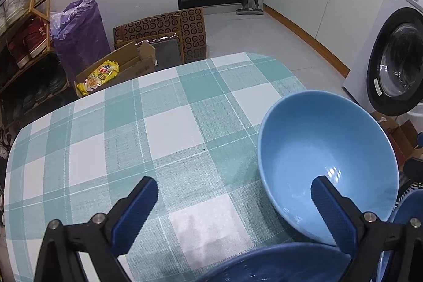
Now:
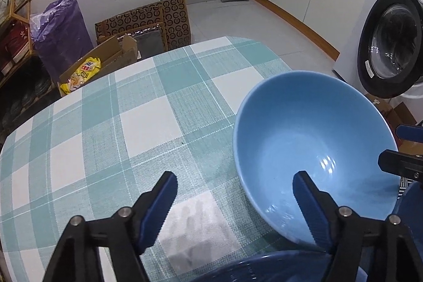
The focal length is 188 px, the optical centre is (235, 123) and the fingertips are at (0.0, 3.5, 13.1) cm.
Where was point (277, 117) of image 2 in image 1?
[293, 130]
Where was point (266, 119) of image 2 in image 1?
[283, 131]
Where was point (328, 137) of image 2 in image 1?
[336, 151]
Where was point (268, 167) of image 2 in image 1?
[282, 173]
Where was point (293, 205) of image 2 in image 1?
[303, 209]
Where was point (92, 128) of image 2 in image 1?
[116, 129]
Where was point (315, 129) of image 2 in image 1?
[325, 142]
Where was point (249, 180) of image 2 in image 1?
[269, 184]
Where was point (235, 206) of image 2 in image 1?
[250, 209]
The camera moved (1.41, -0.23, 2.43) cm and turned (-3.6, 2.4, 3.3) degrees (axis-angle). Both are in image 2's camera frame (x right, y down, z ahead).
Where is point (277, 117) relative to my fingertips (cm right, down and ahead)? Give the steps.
In image 1: (293, 130)
Lens distortion: small
Corrected for the turn = (293, 130) rotated by (3.6, -2.4, -3.3) degrees = (284, 115)
Shift in x = 284 − 277 = 7 px, too small to triangulate
Depth by eye ≈ 20.6 cm
Right of the camera = (x − centre x) × depth / focal length = (277 − 235) × 20.6 / 188 = 4.6 cm
Down from the camera = (y − centre y) × depth / focal length = (117 − 123) × 20.6 / 188 = -0.7 cm
Offset = (right, down, depth) − fingertips = (4.6, -0.7, 20.6) − (0.0, 3.5, 13.1) = (4.6, -4.2, 7.5) cm
Would the fingertips close on that exact spot? no
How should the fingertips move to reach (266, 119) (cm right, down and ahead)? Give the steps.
In image 1: (283, 131)
Lens distortion: small
Corrected for the turn = (283, 131) rotated by (3.6, -2.4, -3.3) degrees = (275, 117)
Shift in x = 275 − 266 = 9 px, too small to triangulate
Depth by eye ≈ 19.6 cm
Right of the camera = (x − centre x) × depth / focal length = (266 − 235) × 19.6 / 188 = 3.2 cm
Down from the camera = (y − centre y) × depth / focal length = (119 − 123) × 19.6 / 188 = -0.4 cm
Offset = (right, down, depth) − fingertips = (3.2, -0.4, 19.6) − (0.0, 3.5, 13.1) = (3.2, -3.9, 6.5) cm
Would the fingertips close on that exact spot? no
